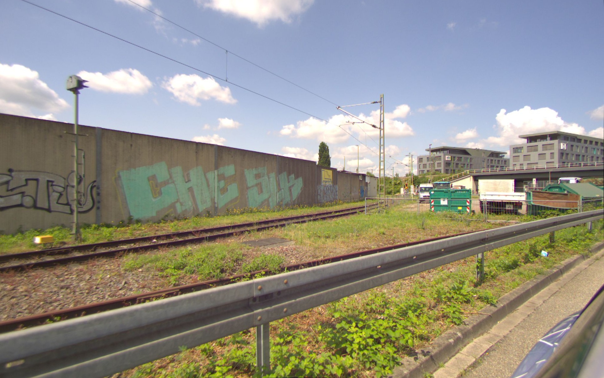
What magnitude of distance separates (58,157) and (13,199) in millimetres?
1972

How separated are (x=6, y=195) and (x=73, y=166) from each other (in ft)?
7.19

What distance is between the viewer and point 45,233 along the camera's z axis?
1089 cm

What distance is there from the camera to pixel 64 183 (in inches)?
472

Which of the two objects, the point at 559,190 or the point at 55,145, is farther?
the point at 559,190

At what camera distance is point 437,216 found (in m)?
17.1

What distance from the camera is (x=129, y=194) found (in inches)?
548

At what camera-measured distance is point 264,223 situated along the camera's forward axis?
15541 millimetres

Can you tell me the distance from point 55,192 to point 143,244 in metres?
5.15

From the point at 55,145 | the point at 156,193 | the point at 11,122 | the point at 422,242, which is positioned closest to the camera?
the point at 422,242

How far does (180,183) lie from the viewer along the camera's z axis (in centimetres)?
1596

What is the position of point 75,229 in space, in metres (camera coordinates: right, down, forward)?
(-7.11, 1.34, 9.97)

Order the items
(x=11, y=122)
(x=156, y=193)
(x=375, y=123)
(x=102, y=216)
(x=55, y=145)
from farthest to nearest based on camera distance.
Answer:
(x=375, y=123)
(x=156, y=193)
(x=102, y=216)
(x=55, y=145)
(x=11, y=122)

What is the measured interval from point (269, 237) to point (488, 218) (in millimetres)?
13998

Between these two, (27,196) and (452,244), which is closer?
(452,244)

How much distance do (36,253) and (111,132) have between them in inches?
271

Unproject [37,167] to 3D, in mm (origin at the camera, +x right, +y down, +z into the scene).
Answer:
(-9450, -618, 11328)

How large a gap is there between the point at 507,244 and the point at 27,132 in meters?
16.3

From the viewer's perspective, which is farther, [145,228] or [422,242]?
[145,228]

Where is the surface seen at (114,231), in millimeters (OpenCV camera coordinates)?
(-6373, 1540, 10857)

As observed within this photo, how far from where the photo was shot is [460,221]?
16.1m

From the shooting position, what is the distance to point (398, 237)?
34.7 feet

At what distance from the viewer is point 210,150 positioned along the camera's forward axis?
1744cm
